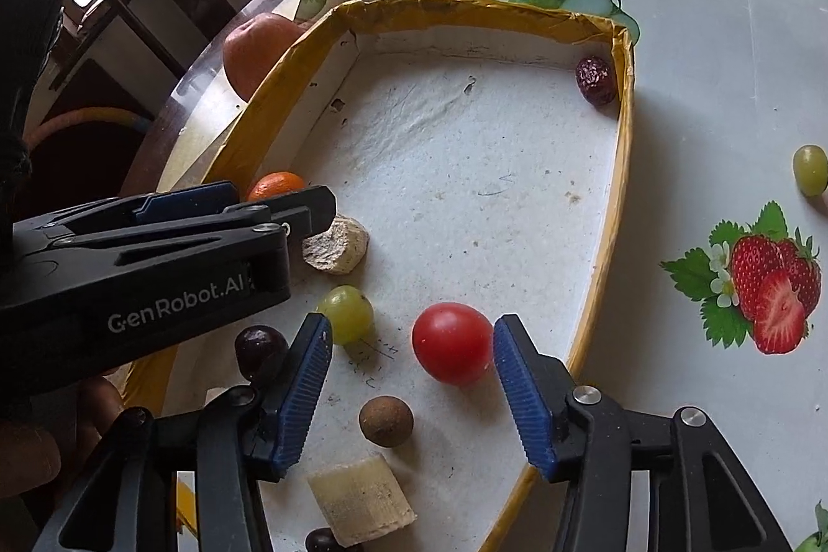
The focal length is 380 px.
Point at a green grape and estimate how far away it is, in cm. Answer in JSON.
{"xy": [346, 312], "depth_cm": 15.5}
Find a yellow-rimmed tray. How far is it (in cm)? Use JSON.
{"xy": [624, 144], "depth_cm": 12.4}
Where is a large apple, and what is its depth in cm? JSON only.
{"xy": [261, 54], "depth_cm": 23.7}
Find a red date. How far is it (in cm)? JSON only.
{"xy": [596, 81], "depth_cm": 16.4}
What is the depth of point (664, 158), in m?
0.156
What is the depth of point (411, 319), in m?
0.164
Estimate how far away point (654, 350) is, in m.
0.125
